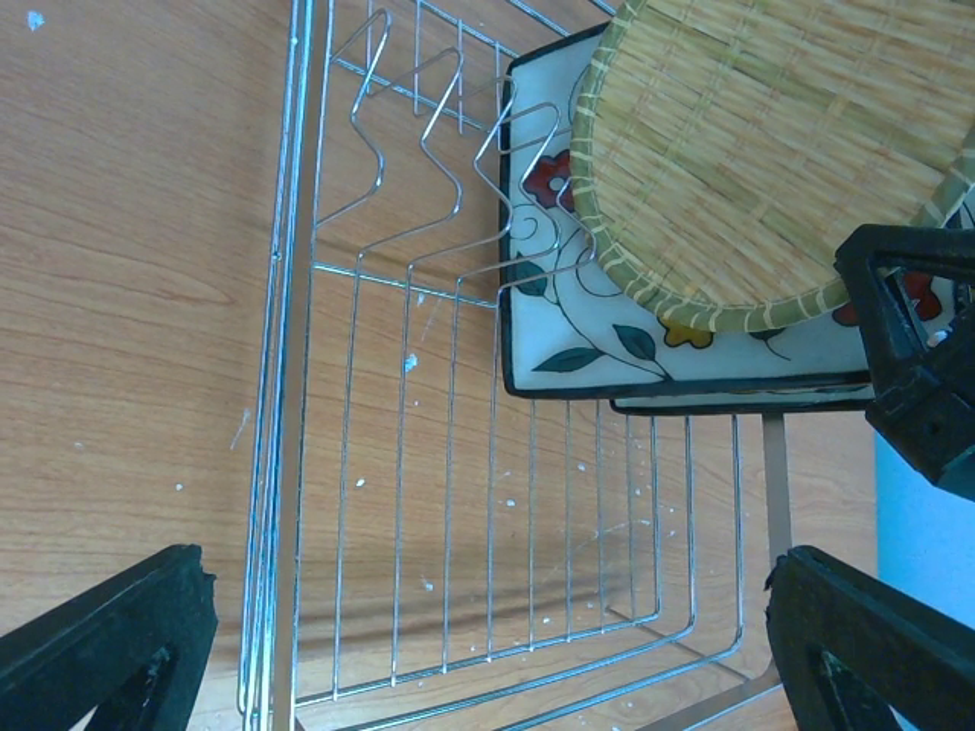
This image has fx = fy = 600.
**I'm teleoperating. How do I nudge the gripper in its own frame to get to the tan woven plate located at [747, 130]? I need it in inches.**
Right by 4.8 inches, up by 2.2 inches, forward by 9.1 inches.

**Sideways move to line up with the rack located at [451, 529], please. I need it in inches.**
Left by 0.8 inches.

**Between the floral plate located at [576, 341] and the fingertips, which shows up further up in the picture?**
The floral plate located at [576, 341].

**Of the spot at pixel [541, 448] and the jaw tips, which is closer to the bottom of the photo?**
The jaw tips.

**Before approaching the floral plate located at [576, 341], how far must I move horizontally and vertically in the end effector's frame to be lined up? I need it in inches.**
Right by 1.9 inches, down by 2.0 inches.

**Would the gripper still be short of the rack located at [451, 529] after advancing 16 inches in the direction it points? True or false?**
False.

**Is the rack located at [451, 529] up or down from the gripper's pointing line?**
Down.

